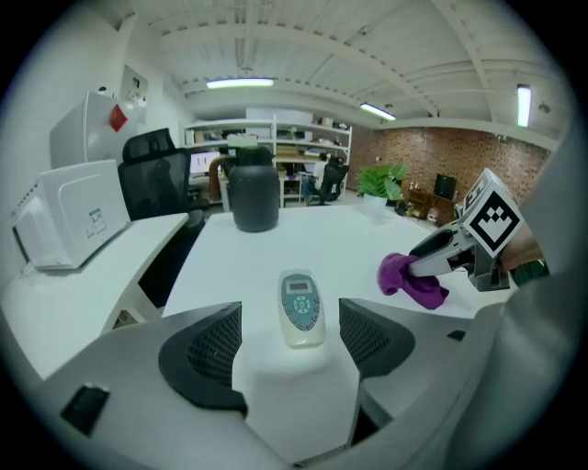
- Along the viewing direction, how far away is the remote at x=300, y=308 in m?
- about 0.16 m
- what depth is the surface at x=405, y=212 at
Give it in m.
- about 3.04 m
- Depth of the surface at x=341, y=173 from the viewer in m?
- about 2.30 m
- Could you tell me how far apart the surface at x=262, y=157 and the remote at x=300, y=308 really are in m?
- about 0.32 m
